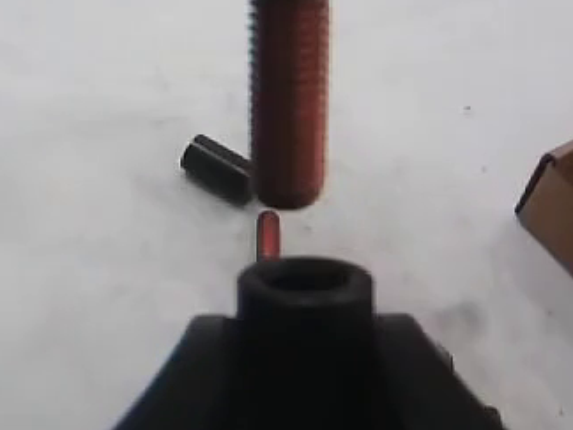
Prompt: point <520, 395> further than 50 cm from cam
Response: No

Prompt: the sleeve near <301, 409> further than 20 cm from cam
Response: No

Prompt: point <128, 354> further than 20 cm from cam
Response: Yes

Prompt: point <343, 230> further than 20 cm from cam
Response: Yes

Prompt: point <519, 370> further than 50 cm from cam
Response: No

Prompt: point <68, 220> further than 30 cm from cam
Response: Yes

